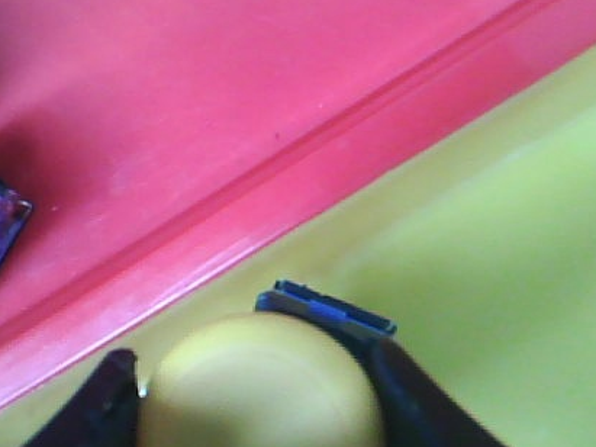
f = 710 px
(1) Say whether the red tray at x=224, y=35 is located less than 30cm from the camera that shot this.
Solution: Yes.
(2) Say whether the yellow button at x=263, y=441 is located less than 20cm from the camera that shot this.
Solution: Yes.
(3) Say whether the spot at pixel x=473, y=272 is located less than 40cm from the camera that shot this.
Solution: Yes.
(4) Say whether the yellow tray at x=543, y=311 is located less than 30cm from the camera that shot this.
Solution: Yes.
